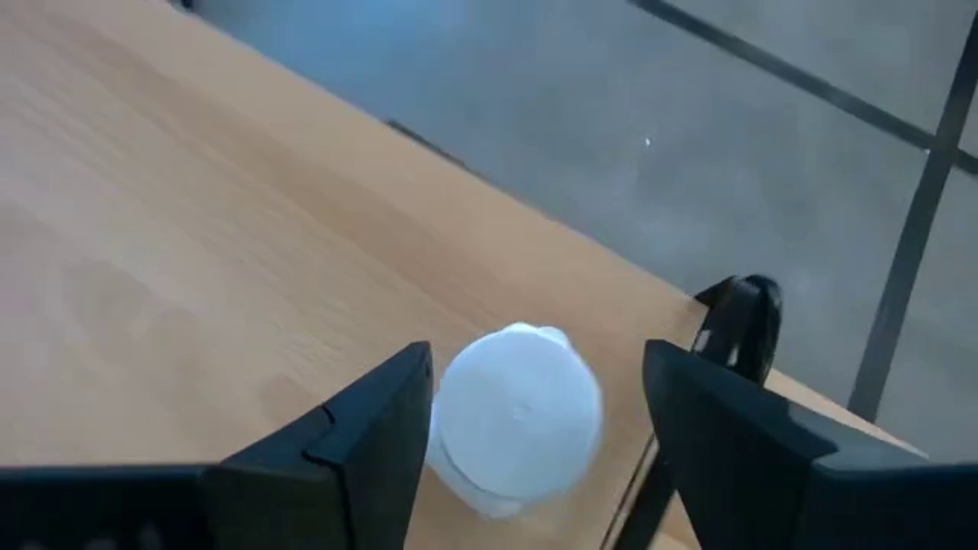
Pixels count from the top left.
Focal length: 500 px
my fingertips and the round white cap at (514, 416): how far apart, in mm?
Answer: 17 mm
